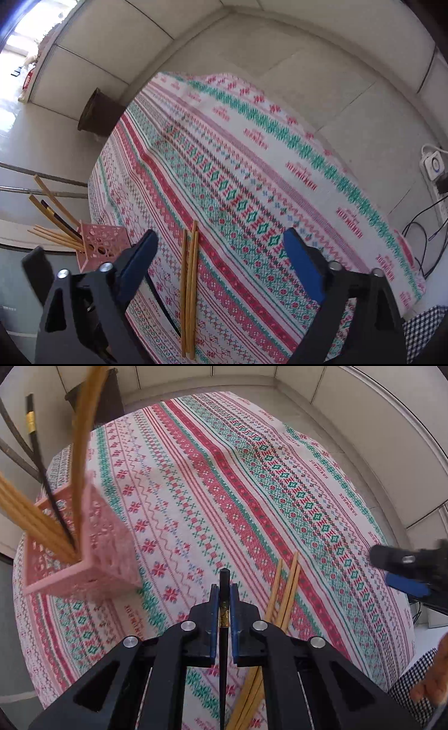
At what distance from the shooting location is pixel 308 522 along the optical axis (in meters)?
0.207

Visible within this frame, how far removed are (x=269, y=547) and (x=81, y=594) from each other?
18.9cm

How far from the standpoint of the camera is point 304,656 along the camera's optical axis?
63 millimetres

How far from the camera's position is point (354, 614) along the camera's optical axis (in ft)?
0.558

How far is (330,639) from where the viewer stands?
161 mm

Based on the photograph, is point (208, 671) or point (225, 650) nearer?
point (225, 650)

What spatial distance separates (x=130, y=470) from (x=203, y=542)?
143 mm

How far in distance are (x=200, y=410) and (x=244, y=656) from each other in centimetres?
35.9

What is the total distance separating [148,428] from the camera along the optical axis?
24.5cm

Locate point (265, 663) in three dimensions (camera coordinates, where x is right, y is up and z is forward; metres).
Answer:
(0.017, -0.047, 0.063)

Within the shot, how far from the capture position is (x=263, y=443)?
0.235m

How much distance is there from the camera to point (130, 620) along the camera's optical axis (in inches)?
6.32

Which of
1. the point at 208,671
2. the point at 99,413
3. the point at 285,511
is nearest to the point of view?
the point at 208,671

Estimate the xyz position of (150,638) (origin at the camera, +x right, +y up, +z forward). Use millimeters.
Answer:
(-72, -88, 157)

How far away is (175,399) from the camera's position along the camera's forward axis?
28.0 centimetres

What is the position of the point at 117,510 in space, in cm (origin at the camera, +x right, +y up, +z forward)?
(-13.4, 4.6, 20.0)

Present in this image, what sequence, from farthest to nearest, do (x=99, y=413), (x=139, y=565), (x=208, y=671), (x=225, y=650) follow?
(x=99, y=413)
(x=139, y=565)
(x=208, y=671)
(x=225, y=650)

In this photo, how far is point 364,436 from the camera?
1.536 feet

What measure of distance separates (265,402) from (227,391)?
234 mm

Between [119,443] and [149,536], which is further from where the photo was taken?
[119,443]

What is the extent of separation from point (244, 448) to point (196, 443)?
69mm

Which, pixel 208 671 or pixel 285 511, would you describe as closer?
pixel 208 671

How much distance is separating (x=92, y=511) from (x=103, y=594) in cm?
9.1
